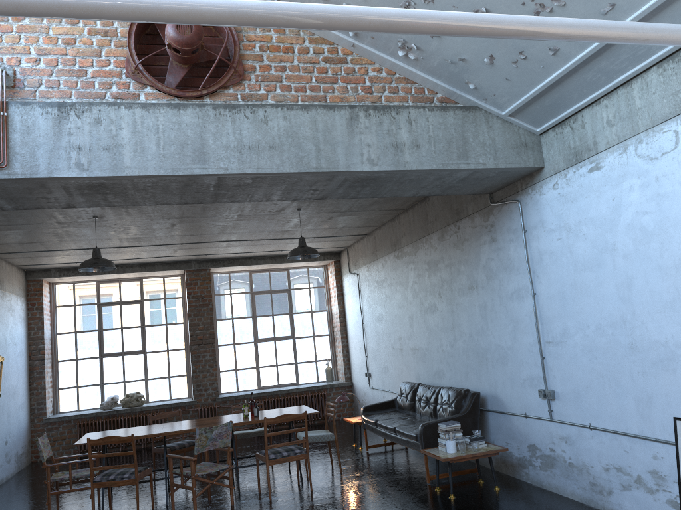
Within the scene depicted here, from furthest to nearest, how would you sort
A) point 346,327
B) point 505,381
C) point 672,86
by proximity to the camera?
point 346,327
point 505,381
point 672,86

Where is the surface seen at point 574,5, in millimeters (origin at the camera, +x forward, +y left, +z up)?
(4428, -1760, 1875)

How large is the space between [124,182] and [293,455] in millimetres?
4041

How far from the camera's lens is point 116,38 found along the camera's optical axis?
17.5 ft

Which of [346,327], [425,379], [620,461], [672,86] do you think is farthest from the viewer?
[346,327]

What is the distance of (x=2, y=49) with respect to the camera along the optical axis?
16.6 feet

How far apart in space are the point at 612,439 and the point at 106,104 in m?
5.45

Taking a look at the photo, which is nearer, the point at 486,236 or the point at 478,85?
the point at 478,85

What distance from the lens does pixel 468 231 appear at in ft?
25.8

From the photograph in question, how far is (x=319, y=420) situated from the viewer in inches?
529

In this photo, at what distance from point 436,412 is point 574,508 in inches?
106

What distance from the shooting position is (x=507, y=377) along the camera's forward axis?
713 cm

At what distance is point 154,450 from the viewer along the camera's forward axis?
8850mm

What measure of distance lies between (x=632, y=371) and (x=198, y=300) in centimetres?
986

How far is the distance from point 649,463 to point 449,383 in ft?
12.5

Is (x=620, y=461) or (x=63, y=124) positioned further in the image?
(x=620, y=461)

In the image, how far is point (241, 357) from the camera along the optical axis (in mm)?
13988

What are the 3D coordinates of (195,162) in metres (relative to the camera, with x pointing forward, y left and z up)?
(5.24, 1.28, 0.82)

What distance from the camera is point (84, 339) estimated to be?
1318 cm

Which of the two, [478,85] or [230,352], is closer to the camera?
[478,85]

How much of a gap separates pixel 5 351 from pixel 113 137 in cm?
736

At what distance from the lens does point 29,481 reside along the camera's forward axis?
32.5 feet

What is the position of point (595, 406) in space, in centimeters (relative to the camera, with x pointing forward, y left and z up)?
(562, -243, -144)
